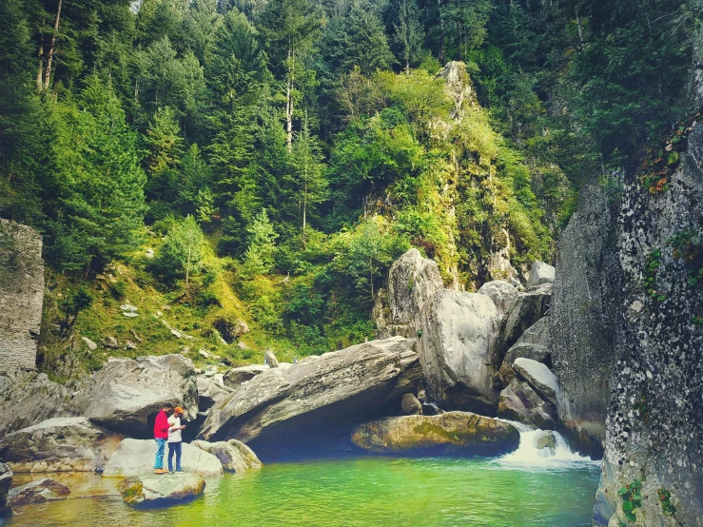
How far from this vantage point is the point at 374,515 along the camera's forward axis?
945cm

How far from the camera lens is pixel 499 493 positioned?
10.7 m

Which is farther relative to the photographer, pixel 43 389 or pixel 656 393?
pixel 43 389

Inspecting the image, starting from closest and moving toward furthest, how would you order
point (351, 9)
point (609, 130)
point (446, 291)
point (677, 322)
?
point (677, 322) → point (609, 130) → point (446, 291) → point (351, 9)

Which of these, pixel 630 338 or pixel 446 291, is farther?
pixel 446 291

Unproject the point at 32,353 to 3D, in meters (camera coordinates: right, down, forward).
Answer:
(-13.28, 3.75, 19.05)

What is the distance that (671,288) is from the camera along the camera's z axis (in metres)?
7.00

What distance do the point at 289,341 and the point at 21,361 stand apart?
15.1 meters

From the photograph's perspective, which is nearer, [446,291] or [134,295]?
[446,291]

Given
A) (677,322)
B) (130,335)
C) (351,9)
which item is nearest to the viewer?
(677,322)

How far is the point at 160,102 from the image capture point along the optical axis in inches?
1638

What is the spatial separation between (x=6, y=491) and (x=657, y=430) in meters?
12.5

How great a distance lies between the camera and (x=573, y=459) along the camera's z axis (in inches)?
543

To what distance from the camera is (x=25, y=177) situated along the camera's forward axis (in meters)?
24.4

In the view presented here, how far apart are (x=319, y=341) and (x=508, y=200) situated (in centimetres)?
1911

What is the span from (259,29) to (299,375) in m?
43.7

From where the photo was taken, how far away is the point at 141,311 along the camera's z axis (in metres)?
27.1

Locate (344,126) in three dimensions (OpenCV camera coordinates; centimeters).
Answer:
(-63, -1297, 4341)

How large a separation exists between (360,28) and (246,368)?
37.5 meters

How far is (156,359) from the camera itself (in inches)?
792

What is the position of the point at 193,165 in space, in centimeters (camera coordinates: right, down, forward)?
(-1258, -777, 3641)

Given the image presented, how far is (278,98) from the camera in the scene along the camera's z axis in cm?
4281

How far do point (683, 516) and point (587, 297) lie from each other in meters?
8.35
